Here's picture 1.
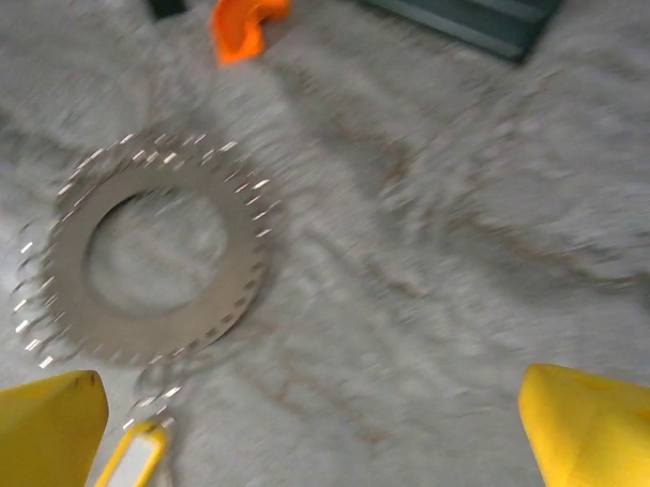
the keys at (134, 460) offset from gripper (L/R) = 8.9cm left
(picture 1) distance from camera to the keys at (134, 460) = 20.9cm
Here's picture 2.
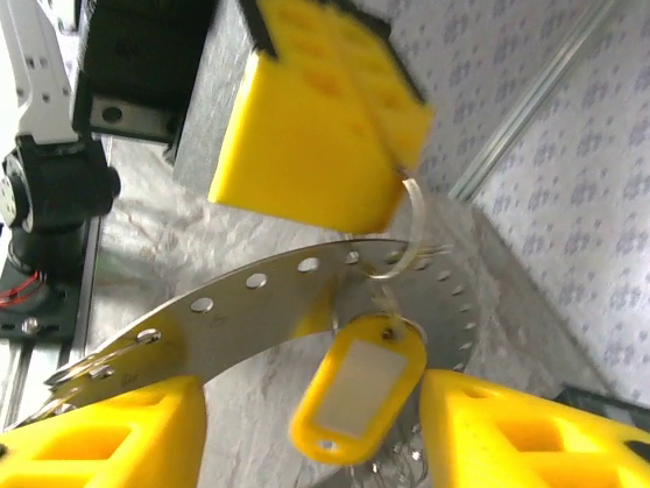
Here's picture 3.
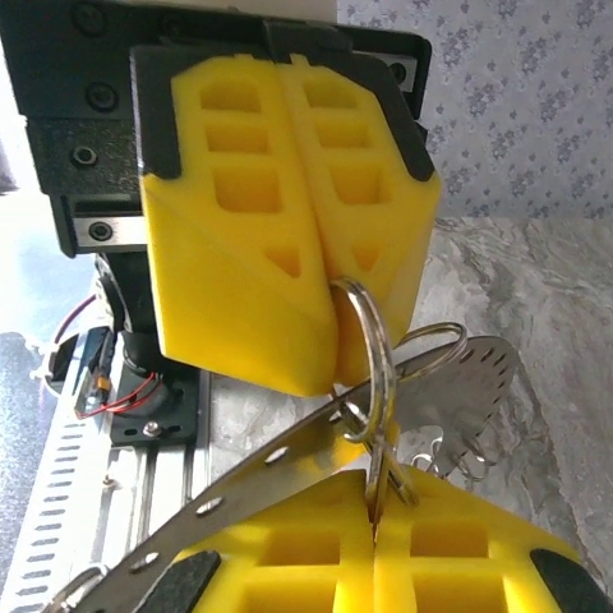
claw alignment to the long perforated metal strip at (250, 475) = 2.0cm left, 1.3cm up
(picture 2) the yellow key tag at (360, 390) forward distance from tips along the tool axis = 1.0cm
